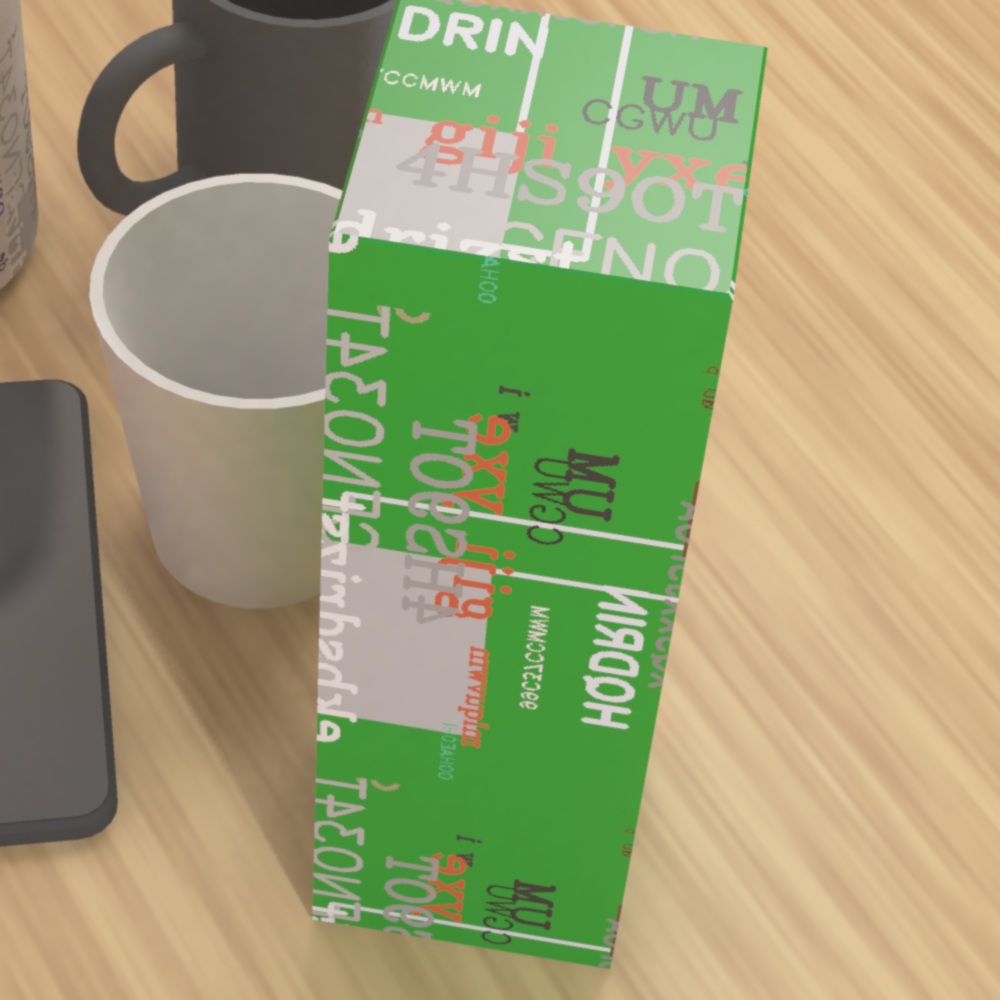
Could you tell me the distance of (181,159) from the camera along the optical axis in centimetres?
75.6

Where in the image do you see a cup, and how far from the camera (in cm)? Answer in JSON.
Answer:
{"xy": [228, 331], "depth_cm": 68.3}

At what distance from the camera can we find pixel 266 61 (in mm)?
701

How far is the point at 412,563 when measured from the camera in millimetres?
519

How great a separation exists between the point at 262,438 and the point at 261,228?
0.233ft

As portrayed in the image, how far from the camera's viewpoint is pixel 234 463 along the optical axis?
0.625m

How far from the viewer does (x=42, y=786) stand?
0.630 metres

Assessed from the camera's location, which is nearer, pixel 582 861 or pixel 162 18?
pixel 582 861

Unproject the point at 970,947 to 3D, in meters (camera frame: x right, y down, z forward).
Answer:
(0.109, 0.104, 0.627)

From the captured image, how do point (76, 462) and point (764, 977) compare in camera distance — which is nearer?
point (764, 977)

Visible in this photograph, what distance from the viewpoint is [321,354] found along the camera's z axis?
26.96 inches

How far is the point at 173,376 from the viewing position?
681mm

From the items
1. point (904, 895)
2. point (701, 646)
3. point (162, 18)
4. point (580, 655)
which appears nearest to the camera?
point (580, 655)

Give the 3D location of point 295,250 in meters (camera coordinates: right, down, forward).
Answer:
(-0.050, -0.061, 0.667)

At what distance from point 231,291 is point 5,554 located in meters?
0.086

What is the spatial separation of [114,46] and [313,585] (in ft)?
0.725

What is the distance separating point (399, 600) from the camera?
528 millimetres

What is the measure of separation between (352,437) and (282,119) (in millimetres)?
239
